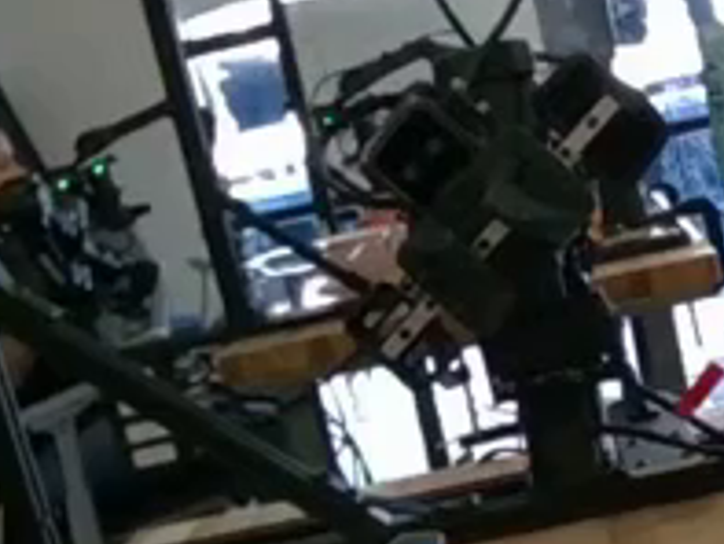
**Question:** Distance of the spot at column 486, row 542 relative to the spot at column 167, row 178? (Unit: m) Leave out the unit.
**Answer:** 1.99

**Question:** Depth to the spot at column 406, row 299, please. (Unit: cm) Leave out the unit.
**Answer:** 62

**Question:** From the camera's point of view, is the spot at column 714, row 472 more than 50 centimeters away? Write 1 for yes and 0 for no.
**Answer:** 1

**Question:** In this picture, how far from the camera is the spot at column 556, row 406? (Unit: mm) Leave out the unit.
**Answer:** 752

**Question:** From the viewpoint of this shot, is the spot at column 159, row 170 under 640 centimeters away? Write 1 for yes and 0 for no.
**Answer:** 1

